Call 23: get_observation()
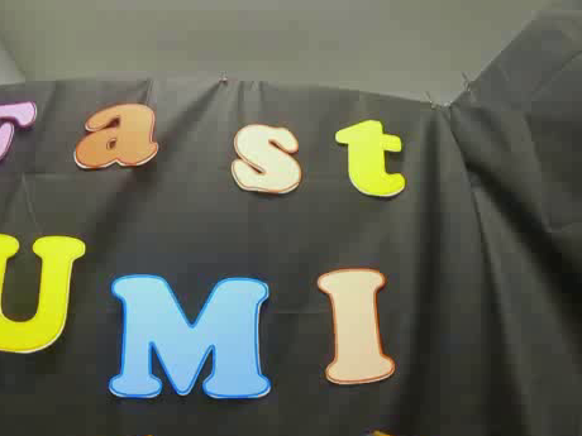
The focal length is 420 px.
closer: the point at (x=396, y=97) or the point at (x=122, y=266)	point at (x=122, y=266)
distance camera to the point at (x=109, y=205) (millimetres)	972
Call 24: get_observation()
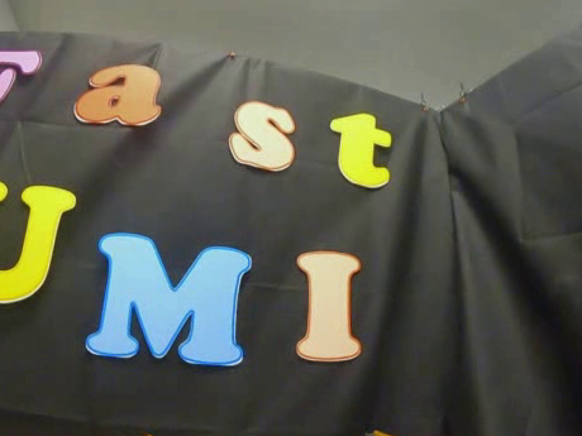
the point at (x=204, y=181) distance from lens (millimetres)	1043
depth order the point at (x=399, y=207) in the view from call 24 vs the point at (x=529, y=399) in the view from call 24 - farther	point at (x=399, y=207) in the view from call 24
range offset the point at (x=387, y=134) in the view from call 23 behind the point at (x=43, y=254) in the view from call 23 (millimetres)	430
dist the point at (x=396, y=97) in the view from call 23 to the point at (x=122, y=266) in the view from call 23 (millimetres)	1115
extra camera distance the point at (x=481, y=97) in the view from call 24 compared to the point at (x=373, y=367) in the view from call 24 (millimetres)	192
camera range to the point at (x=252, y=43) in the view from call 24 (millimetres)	2797
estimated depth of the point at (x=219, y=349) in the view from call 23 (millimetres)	878
